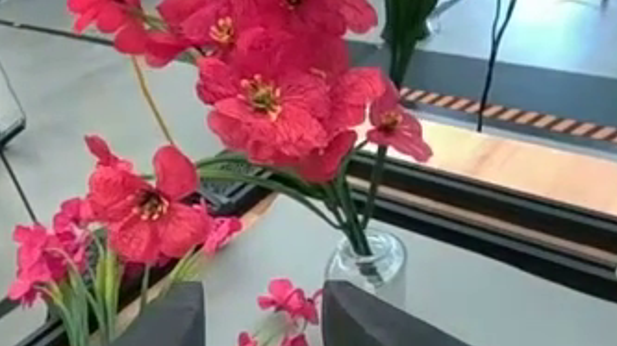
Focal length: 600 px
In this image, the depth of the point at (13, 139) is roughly 266.4 cm.
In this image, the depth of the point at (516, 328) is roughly 40.5 cm.
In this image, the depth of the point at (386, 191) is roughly 53.7 cm.
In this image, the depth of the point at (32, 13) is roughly 432.8 cm.
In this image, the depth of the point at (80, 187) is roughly 223.8 cm.
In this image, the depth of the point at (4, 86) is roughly 324.5 cm.
